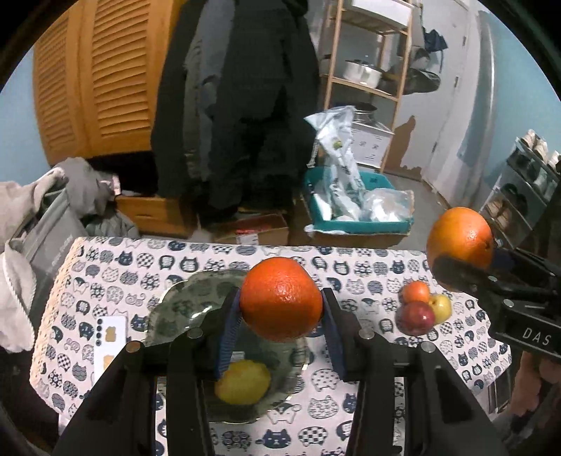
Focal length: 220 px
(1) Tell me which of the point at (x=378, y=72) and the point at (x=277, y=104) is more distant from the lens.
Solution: point at (x=378, y=72)
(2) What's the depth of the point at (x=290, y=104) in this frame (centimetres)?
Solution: 49.5
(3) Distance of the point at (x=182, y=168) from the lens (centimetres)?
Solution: 55.4
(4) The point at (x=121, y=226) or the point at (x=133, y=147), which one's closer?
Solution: point at (x=133, y=147)
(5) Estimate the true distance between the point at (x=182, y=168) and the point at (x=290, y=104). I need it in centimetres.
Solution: 35.2
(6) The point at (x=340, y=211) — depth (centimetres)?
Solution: 63.3
